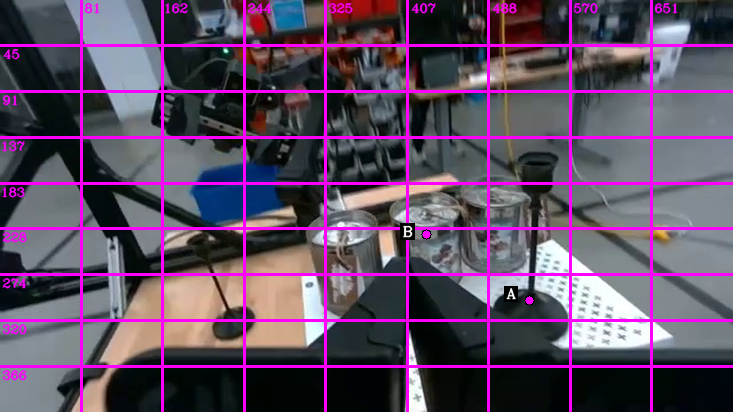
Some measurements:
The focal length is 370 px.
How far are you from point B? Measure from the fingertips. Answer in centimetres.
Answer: 27.3
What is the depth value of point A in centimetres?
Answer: 35.2
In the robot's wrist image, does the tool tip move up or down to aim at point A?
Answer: down
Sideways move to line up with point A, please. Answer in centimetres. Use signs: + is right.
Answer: +14.2
